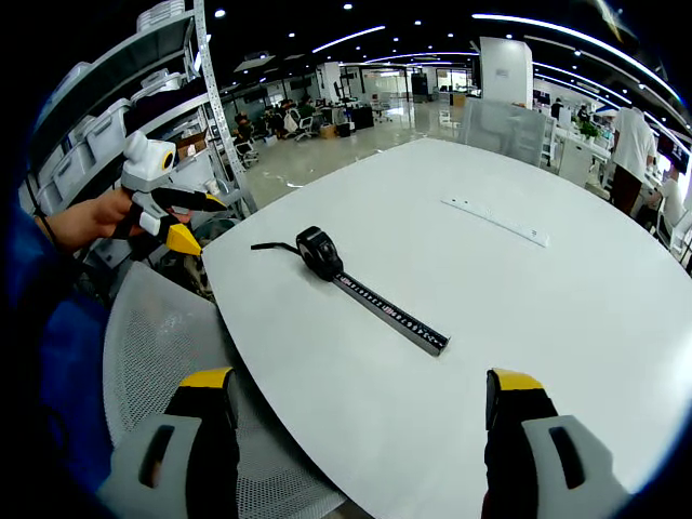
Give me the depth of the spot at pixel (341, 137). (Unit: cm)
about 436.3 cm
In terms of depth, which comes first from the camera: the spot at pixel (517, 171) or the spot at pixel (482, 394)?
the spot at pixel (482, 394)
When you look at this picture and think about how far things are from the camera, which would you say is nearer, the spot at pixel (406, 130) or the spot at pixel (385, 315)?
the spot at pixel (385, 315)
The spot at pixel (358, 101) is how far from the camera in cm?
about 458.8 cm
If you measured straight from the spot at pixel (334, 309) to the spot at pixel (517, 171) with a ruler, what would you get in cm?
about 85.1 cm
